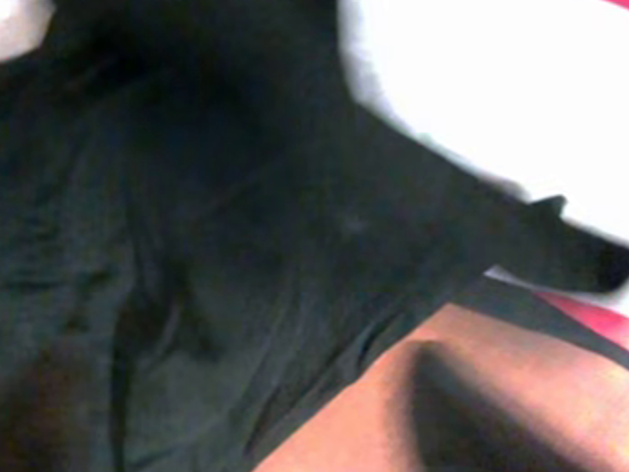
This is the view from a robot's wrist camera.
The lateral shift required before the jaws line up with the black garment at pixel (x=146, y=209) is 6.1 cm to the left.
The approach depth from the fingertips to the black garment at pixel (x=146, y=209) is about 26.4 cm.
